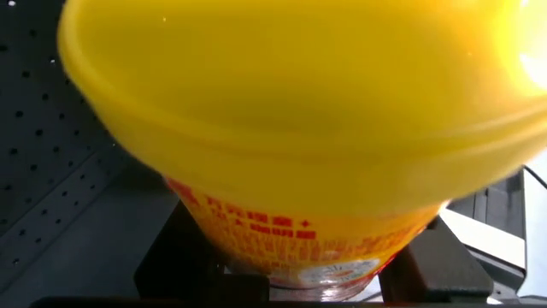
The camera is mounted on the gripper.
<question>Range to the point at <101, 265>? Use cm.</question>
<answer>29.8</answer>
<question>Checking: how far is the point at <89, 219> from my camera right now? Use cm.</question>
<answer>32.9</answer>
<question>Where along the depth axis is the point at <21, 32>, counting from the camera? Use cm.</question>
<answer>22.5</answer>
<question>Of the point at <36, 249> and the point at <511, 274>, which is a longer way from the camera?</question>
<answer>point at <511, 274></answer>
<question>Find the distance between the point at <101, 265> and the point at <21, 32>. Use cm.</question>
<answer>22.8</answer>
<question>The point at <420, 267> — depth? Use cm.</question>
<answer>6.8</answer>
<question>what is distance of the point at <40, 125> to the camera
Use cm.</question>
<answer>26.4</answer>
